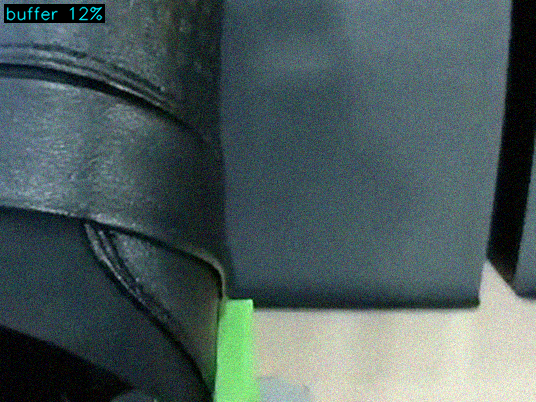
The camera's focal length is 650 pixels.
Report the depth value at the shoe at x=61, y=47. ~10.0cm
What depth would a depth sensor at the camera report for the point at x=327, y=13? ~25.4cm
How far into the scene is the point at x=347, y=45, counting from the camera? ~25.9cm
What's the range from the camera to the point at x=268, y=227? ~28.4cm
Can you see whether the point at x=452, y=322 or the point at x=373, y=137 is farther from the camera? The point at x=452, y=322
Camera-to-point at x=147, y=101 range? ~10.6cm
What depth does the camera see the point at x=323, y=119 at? ~26.9cm
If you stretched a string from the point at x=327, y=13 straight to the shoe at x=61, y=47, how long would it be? ~17.3cm
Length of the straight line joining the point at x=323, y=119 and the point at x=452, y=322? ~16.2cm
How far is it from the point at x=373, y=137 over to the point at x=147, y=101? ~17.8cm
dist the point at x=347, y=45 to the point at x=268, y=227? ~8.5cm
